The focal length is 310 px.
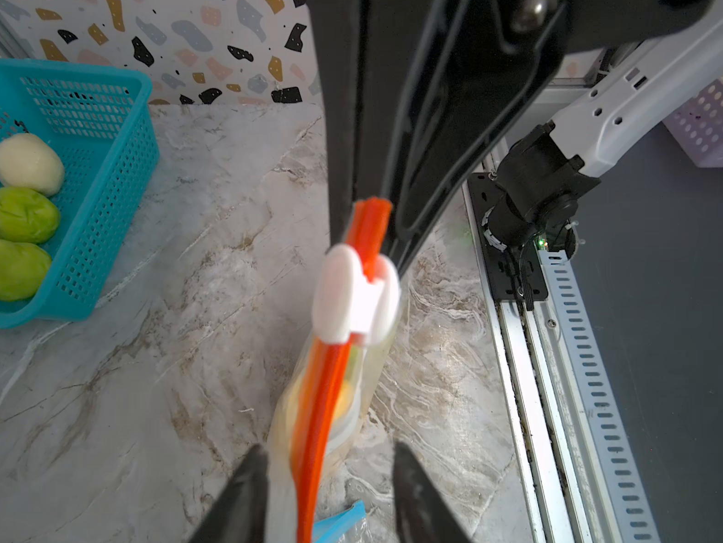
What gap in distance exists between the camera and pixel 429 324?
1.356 ft

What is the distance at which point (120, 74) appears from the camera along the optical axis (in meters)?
0.41

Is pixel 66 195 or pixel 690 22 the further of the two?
pixel 66 195

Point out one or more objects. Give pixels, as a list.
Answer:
- white slider (356,293)

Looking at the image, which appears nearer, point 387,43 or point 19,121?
point 387,43

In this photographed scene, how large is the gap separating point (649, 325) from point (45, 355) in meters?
0.78

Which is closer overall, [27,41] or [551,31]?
[551,31]

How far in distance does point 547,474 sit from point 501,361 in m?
0.12

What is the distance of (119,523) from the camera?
288 mm

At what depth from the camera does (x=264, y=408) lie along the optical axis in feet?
1.15

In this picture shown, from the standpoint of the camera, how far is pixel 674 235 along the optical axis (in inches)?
19.88

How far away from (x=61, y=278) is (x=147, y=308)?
9.7 cm

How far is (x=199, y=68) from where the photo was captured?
21.39 inches

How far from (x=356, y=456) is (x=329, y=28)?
1.199ft

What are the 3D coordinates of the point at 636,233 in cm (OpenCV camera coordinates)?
(40.0, -5.1, 50.1)

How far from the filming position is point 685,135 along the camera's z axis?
55.4 cm

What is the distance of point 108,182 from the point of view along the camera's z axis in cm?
35.8

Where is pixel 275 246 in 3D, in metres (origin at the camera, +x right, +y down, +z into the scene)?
(-0.126, -0.032, 0.439)
